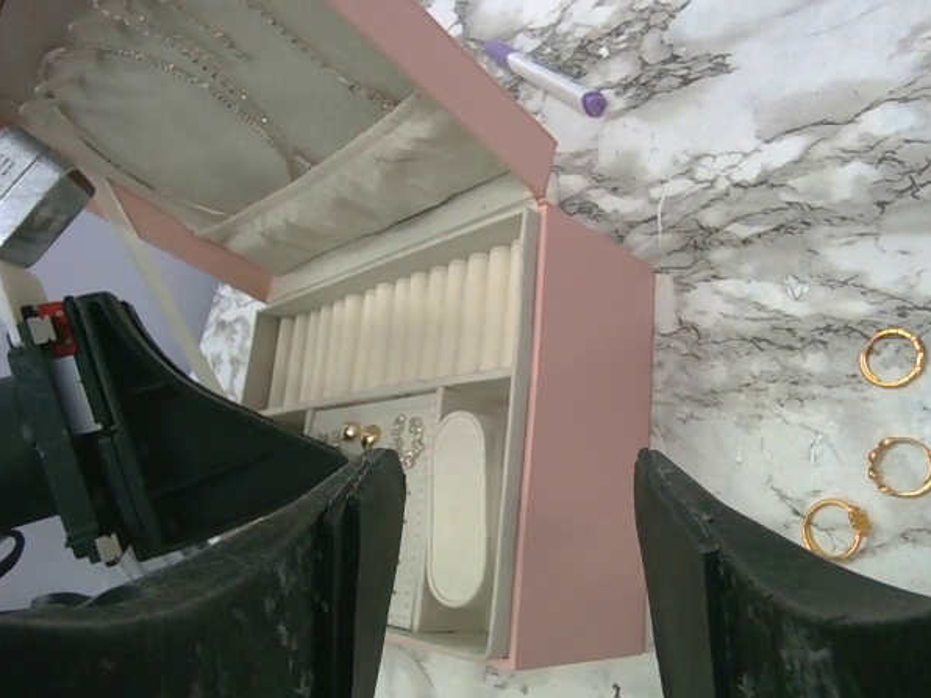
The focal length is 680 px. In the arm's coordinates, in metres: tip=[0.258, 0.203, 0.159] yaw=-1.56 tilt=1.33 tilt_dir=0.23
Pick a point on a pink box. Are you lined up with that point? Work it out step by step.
Pink box: at (575, 592)
Spot straight below the gripper: (789, 534)
Error right in the image ≈ -0.063 m
Error up in the image ≈ -0.019 m
Image right, in the arm's axes = (cos(yaw), sin(yaw)) = (cos(-1.56), sin(-1.56)) = (0.011, -1.000)
Image up, in the arm's axes = (-sin(yaw), cos(yaw)) = (1.000, 0.011)
Move = error right · image right + error up · image up = -0.063 · (0.011, -1.000) + (-0.019) · (1.000, 0.011) = (-0.020, 0.063) m
Target = tip + move = (0.258, 0.203) + (-0.020, 0.063) = (0.238, 0.266) m
Length of the move = √((-0.020)² + 0.063²) = 0.066 m
Lined up (within 0.02 m)? 0.066 ≥ 0.02, so no
